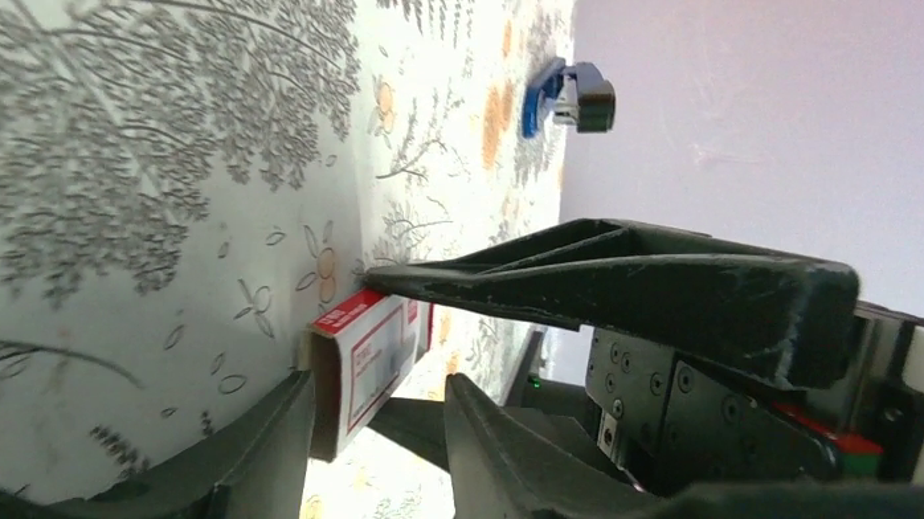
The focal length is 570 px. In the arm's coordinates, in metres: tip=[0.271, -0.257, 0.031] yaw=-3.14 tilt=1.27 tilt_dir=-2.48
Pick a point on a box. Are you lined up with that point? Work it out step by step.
Box: at (363, 344)
Spot straight below the gripper: (379, 379)
Offset right in the picture ≈ 0.014 m, after correcting for the viewing angle (in raw pixels, the point is left of the landing spot)
Offset up in the picture ≈ 0.005 m
Picture right, in the arm's axes = (cos(yaw), sin(yaw)) = (cos(-3.14), sin(-3.14)) = (-1.000, -0.002)
Picture up, in the arm's axes = (-sin(yaw), cos(yaw)) = (0.002, -1.000)
Move = offset right × picture right + offset up × picture up = 0.014 × (-1.000, -0.002) + 0.005 × (0.002, -1.000) = (-0.014, -0.005) m
New position = tip + move = (0.271, -0.257) + (-0.014, -0.005) = (0.257, -0.262) m
Length of the move = √((-0.014)² + (-0.005)²) = 0.015 m
Lined up (within 0.02 m)? 0.015 < 0.02, so yes
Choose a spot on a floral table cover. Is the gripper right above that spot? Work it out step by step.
Floral table cover: at (134, 159)
Spot straight below the gripper: (379, 379)
Offset right in the picture ≈ -0.054 m
Offset up in the picture ≈ 0.056 m
Picture right, in the arm's axes = (cos(yaw), sin(yaw)) = (cos(-3.14), sin(-3.14)) = (-1.000, -0.002)
Picture up, in the arm's axes = (-sin(yaw), cos(yaw)) = (0.002, -1.000)
Move = offset right × picture right + offset up × picture up = -0.054 × (-1.000, -0.002) + 0.056 × (0.002, -1.000) = (0.054, -0.056) m
New position = tip + move = (0.271, -0.257) + (0.054, -0.056) = (0.325, -0.313) m
Length of the move = √(0.054² + (-0.056)²) = 0.078 m
Lined up (within 0.02 m)? 0.078 ≥ 0.02, so no
